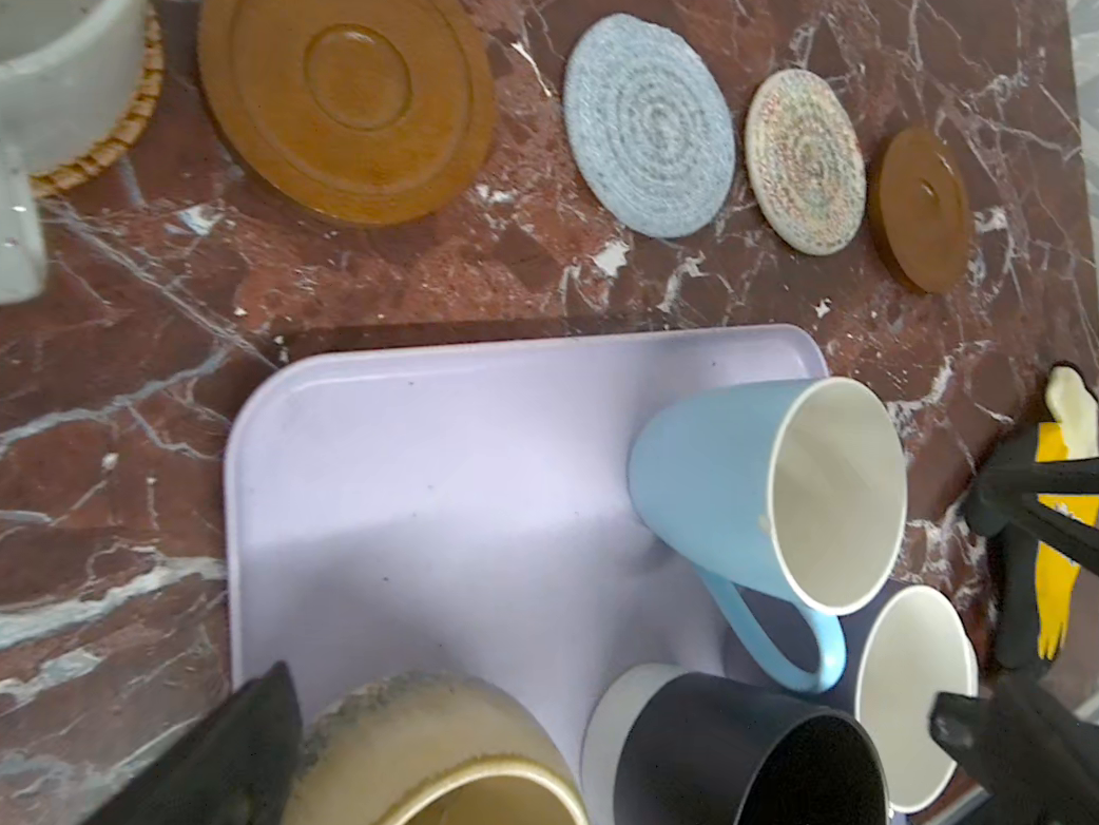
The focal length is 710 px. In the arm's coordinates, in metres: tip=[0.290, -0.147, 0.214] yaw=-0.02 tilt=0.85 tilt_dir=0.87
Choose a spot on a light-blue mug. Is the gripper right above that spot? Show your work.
Light-blue mug: at (765, 468)
Going straight down, the gripper lands at: (300, 542)
Gap right in the picture: about 0.131 m
Gap up in the picture: about 0.023 m
Picture right, in the arm's axes = (cos(yaw), sin(yaw)) = (cos(-0.02), sin(-0.02)) = (1.000, -0.020)
Picture up, in the arm's axes = (-sin(yaw), cos(yaw)) = (0.020, 1.000)
Move = gap right * picture right + gap up * picture up = 0.131 * (1.000, -0.020) + 0.023 * (0.020, 1.000) = (0.131, 0.020) m
New position = tip + move = (0.290, -0.147) + (0.131, 0.020) = (0.421, -0.127) m
Length of the move = sqrt(0.131^2 + 0.020^2) = 0.133 m
Lined up (within 0.02 m)? 0.133 >= 0.02, so no
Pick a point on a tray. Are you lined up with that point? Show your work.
Tray: at (435, 531)
Going straight down, the gripper lands at: (300, 542)
Gap right in the picture: about 0.050 m
Gap up in the picture: about 0.000 m
Picture right, in the arm's axes = (cos(yaw), sin(yaw)) = (cos(-0.02), sin(-0.02)) = (1.000, -0.020)
Picture up, in the arm's axes = (-sin(yaw), cos(yaw)) = (0.020, 1.000)
Move = gap right * picture right + gap up * picture up = 0.050 * (1.000, -0.020) + 0.000 * (0.020, 1.000) = (0.050, -0.001) m
New position = tip + move = (0.290, -0.147) + (0.050, -0.001) = (0.340, -0.148) m
Length of the move = sqrt(0.050^2 + (-0.001)^2) = 0.050 m
Lined up (within 0.02 m)? 0.050 >= 0.02, so no
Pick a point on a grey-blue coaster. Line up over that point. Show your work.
Grey-blue coaster: at (646, 104)
Going straight down, the gripper lands at: (300, 542)
Gap right in the picture: about 0.149 m
Gap up in the picture: about 0.190 m
Picture right, in the arm's axes = (cos(yaw), sin(yaw)) = (cos(-0.02), sin(-0.02)) = (1.000, -0.020)
Picture up, in the arm's axes = (-sin(yaw), cos(yaw)) = (0.020, 1.000)
Move = gap right * picture right + gap up * picture up = 0.149 * (1.000, -0.020) + 0.190 * (0.020, 1.000) = (0.153, 0.187) m
New position = tip + move = (0.290, -0.147) + (0.153, 0.187) = (0.443, 0.040) m
Length of the move = sqrt(0.153^2 + 0.187^2) = 0.242 m
Lined up to begin with (within 0.02 m)? 0.242 >= 0.02, so no
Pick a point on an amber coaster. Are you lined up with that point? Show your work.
Amber coaster: at (343, 56)
Going straight down, the gripper lands at: (300, 542)
Gap right in the picture: about 0.004 m
Gap up in the picture: about 0.171 m
Picture right, in the arm's axes = (cos(yaw), sin(yaw)) = (cos(-0.02), sin(-0.02)) = (1.000, -0.020)
Picture up, in the arm's axes = (-sin(yaw), cos(yaw)) = (0.020, 1.000)
Move = gap right * picture right + gap up * picture up = 0.004 * (1.000, -0.020) + 0.171 * (0.020, 1.000) = (0.007, 0.171) m
New position = tip + move = (0.290, -0.147) + (0.007, 0.171) = (0.297, 0.024) m
Length of the move = sqrt(0.007^2 + 0.171^2) = 0.171 m
Lined up (within 0.02 m)? 0.171 >= 0.02, so no
